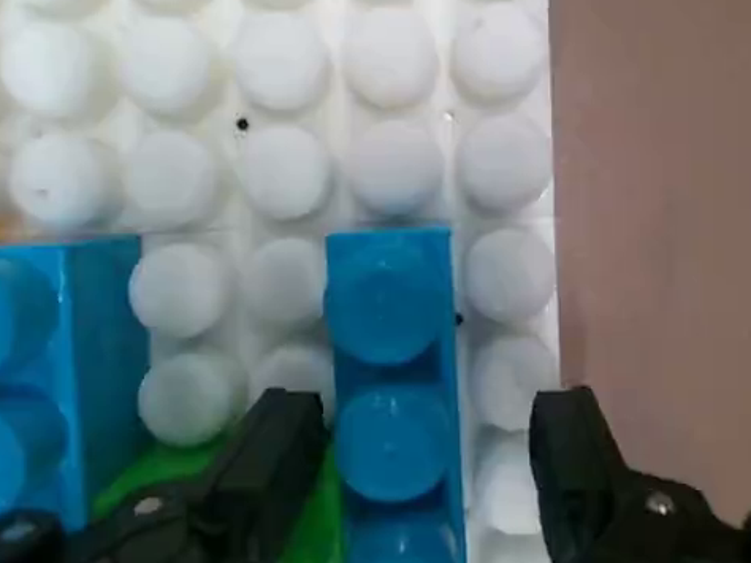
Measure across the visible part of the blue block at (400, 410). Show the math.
Actual size ~ 2.9 cm
Edge pixels: (337, 413), (460, 408)
Apparent size = sqrt((460 - 337)**2 + (413 - 408)**2) = 123 px
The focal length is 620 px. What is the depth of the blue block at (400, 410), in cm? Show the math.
Distance = focal length * actual size / apparent size = 620 * 2.9 / 123 = 14.6 cm
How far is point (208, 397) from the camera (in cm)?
17.4
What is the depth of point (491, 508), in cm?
17.7
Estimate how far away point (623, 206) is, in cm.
21.2
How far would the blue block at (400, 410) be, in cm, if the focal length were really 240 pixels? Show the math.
Distance = focal length * actual size / apparent size = 240 * 2.9 / 123 = 5.7 cm
